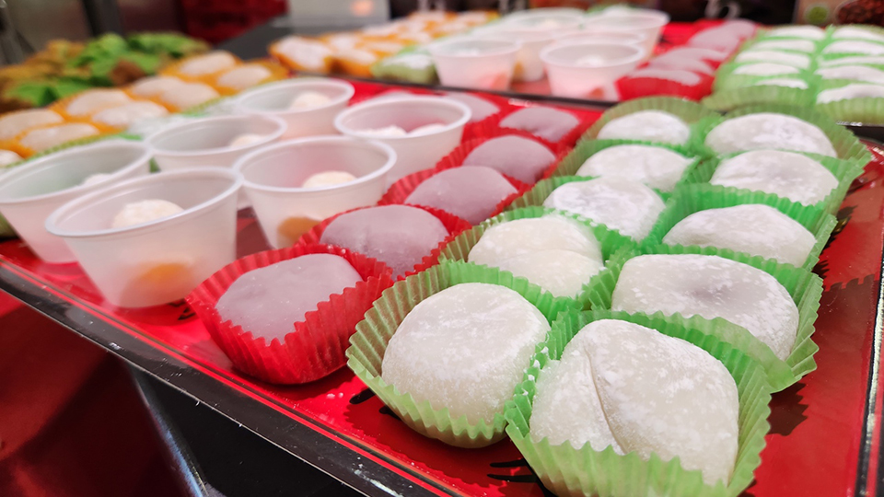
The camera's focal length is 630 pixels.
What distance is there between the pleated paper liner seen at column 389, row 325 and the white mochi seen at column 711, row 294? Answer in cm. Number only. 9.4
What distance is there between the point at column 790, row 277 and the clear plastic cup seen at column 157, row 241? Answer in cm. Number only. 20.8
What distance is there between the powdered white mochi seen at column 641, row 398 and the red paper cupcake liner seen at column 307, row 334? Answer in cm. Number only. 9.3
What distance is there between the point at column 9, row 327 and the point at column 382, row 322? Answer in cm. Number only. 16.6
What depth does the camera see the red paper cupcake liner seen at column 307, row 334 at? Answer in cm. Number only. 18.3
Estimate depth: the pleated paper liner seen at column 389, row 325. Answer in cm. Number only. 19.1
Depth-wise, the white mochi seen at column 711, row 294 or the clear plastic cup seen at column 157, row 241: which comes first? white mochi
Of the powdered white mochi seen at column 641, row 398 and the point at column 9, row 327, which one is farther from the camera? point at column 9, row 327
